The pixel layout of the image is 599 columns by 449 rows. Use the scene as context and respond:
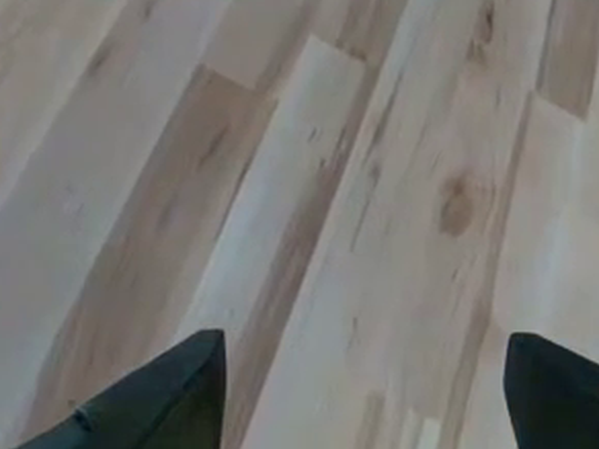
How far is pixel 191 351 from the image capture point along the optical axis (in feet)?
0.313

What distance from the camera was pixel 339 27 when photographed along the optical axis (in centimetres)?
36.5

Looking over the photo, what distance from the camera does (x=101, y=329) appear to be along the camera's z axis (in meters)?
0.275

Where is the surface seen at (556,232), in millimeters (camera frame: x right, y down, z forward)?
(144, 5, 367)

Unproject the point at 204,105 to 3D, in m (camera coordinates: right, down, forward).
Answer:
(-0.046, -0.057, 0.324)

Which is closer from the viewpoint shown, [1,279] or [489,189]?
[1,279]

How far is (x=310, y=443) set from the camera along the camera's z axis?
286 mm

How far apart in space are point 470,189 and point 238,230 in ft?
0.432

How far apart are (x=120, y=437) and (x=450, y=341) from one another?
27.5 cm

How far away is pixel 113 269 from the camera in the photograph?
0.285m

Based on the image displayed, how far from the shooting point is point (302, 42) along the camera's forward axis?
1.164 feet

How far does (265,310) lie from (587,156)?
224 mm

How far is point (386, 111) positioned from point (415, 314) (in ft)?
0.362

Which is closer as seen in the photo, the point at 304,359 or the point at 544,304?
the point at 304,359

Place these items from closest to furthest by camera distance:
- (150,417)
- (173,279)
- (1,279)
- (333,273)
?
1. (150,417)
2. (1,279)
3. (173,279)
4. (333,273)

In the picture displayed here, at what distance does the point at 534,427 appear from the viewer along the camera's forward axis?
94mm

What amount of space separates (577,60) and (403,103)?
0.448ft

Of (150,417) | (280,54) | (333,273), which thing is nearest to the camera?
(150,417)

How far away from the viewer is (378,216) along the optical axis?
13.17 inches

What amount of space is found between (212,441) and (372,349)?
223 mm

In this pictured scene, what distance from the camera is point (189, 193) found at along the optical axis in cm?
30.7

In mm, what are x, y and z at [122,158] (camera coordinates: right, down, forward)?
(-80, -29, 302)

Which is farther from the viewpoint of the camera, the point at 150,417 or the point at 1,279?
the point at 1,279
